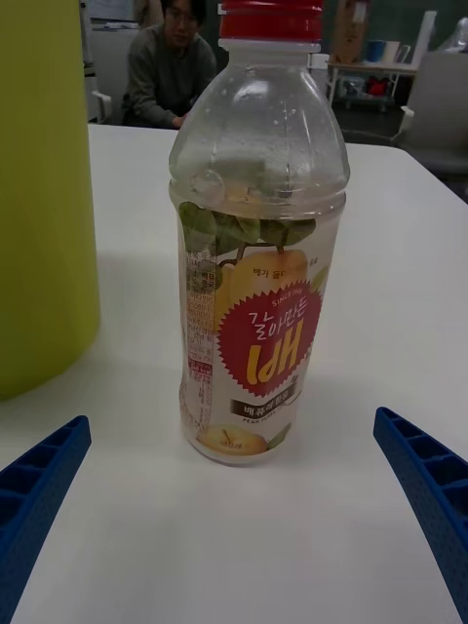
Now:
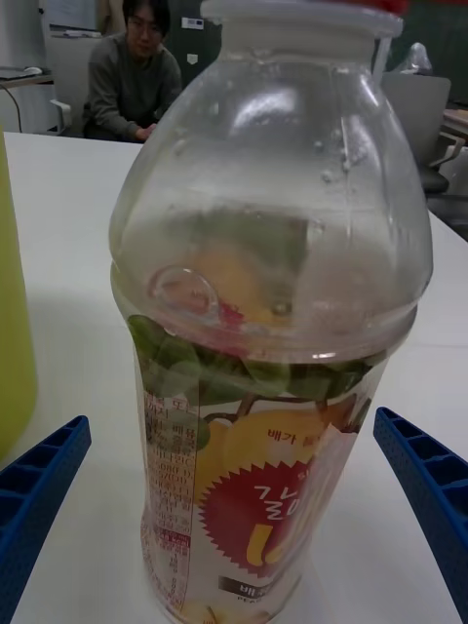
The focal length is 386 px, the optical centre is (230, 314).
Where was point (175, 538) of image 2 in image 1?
[203, 368]
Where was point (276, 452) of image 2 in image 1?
[258, 285]
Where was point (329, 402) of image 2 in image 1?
[284, 248]
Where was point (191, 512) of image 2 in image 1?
[212, 342]
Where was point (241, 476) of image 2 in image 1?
[240, 306]
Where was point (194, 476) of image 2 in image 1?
[214, 310]
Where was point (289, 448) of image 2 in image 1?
[265, 281]
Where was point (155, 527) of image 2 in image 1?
[190, 362]
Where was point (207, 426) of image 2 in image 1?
[220, 270]
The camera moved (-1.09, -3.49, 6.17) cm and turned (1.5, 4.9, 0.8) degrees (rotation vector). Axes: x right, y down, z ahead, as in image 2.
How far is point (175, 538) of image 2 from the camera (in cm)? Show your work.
In image 1: (203, 368)
Lens distortion: small
With the camera's turn undone = (203, 368) rotated by (-1.5, -4.9, -0.8) degrees = (170, 380)
Disparity in y = 380 - 538 = -158 px
Pixels from centre = 380 - 314 = 66 px
Depth = (focal length · move down - pixels from centre · move ahead) / disparity = (386 · (-3.49) - 66 · 6.17) / (-158) = (-1347.14 - 407.22) / (-158) = -1754.36 / (-158) = 11.1 cm
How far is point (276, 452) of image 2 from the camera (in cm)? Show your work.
In image 1: (258, 285)
Lens distortion: small
With the camera's turn undone = (258, 285) rotated by (-1.5, -4.9, -0.8) degrees = (225, 295)
Disparity in y = 295 - 452 = -157 px
Pixels from centre = 295 - 314 = -19 px
Depth = (focal length · move down - pixels from centre · move ahead) / disparity = (386 · (-3.49) - (-19) · 6.17) / (-157) = (-1347.14 - (-117.23)) / (-157) = -1229.91 / (-157) = 7.8 cm
